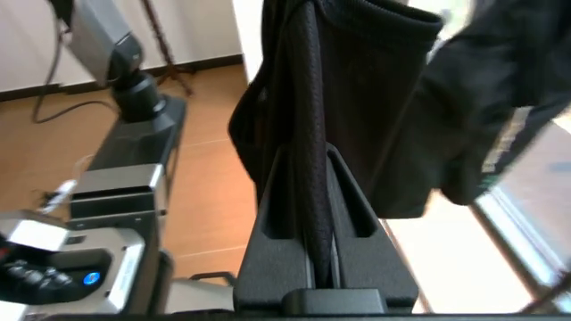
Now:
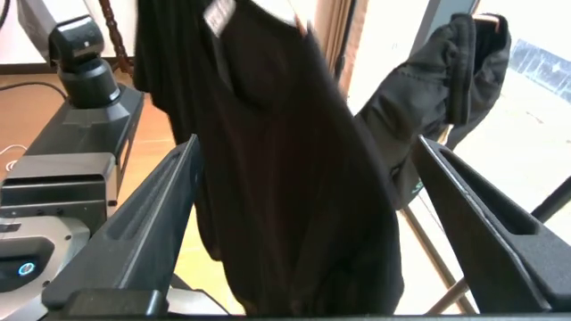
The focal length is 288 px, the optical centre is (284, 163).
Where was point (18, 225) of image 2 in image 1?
[83, 237]
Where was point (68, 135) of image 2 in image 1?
[120, 149]
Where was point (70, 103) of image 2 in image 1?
[121, 118]
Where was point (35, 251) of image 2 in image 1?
[97, 261]
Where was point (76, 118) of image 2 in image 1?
[127, 132]
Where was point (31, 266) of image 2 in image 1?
[95, 275]
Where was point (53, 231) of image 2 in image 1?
[112, 242]
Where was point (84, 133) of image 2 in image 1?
[134, 146]
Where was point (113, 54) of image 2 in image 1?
[162, 64]
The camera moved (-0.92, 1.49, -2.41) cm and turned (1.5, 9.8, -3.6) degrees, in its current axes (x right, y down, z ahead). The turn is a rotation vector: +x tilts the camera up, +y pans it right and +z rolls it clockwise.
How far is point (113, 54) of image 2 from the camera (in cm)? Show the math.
Same point in image 1: (162, 64)
Lens distortion: small
With the camera's turn undone = (162, 64) rotated by (-1.5, -9.8, 3.6) degrees = (107, 54)
Shift in x = 107 - 113 = -6 px, too small to triangulate
Depth by eye ≈ 220.5 cm
